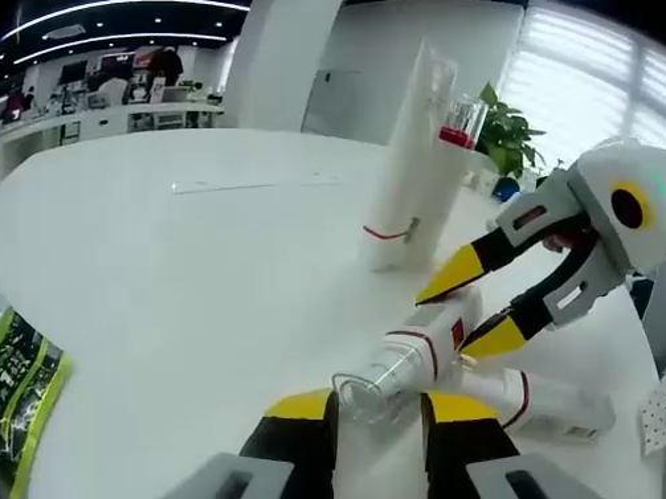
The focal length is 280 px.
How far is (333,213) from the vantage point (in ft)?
1.05

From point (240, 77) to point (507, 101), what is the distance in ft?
7.82

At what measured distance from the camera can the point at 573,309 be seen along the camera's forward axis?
12.2 cm

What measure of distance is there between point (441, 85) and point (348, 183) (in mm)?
281

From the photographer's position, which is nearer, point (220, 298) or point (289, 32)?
point (220, 298)

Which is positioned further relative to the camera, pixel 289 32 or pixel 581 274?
pixel 289 32

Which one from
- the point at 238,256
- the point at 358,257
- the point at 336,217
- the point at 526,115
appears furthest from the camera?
the point at 526,115

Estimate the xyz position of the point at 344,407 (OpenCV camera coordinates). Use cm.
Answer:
(0.3, 7.0, 11.1)

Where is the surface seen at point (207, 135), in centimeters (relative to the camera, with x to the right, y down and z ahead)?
(-33.4, -29.1, 63.1)

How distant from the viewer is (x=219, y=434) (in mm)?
88

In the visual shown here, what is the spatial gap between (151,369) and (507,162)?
0.96 meters

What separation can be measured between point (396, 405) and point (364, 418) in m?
0.01

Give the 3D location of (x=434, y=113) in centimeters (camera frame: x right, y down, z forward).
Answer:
(7.3, -10.4, 18.3)

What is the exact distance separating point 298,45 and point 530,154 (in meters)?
2.33

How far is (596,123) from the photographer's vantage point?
1230 mm

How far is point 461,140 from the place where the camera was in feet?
0.67

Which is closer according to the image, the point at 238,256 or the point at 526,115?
the point at 238,256

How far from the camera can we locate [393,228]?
0.713ft

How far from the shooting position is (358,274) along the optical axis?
0.713ft

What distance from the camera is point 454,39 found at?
1.86 metres

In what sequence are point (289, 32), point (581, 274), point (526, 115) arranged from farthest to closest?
point (289, 32) > point (526, 115) > point (581, 274)

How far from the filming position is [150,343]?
11.7cm

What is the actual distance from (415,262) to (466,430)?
0.20m
